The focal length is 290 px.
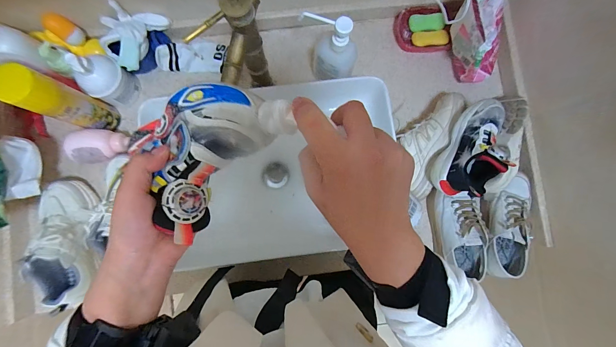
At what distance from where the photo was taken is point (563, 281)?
1.976 feet

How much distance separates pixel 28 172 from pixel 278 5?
59.3cm

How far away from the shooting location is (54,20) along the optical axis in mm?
552

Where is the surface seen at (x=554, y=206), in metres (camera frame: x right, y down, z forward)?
(0.516, 0.069, 0.600)

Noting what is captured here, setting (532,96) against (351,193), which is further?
(532,96)

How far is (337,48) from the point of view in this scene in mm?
542

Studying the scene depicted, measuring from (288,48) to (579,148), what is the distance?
2.040 ft

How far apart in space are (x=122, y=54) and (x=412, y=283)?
0.650 m

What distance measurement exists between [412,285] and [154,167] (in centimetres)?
24.2

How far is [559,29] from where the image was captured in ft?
1.832

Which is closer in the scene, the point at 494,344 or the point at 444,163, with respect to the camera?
the point at 494,344

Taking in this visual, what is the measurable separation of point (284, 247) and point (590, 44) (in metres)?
0.683

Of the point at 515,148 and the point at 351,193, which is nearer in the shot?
the point at 351,193

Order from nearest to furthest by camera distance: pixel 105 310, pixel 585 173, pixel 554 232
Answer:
pixel 105 310 < pixel 585 173 < pixel 554 232

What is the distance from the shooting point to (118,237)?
243 millimetres

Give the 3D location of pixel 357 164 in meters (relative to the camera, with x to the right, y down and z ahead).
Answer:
(0.036, -0.007, 0.207)

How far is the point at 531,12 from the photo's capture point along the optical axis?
1.981 ft

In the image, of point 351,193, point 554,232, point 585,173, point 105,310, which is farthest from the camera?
point 554,232

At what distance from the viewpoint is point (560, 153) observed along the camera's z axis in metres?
0.575

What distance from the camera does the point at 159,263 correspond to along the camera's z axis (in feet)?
0.860

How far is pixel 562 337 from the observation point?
2.037 ft

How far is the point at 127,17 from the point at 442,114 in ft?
2.193

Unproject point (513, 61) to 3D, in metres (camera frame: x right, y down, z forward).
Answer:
(0.458, -0.249, 0.641)
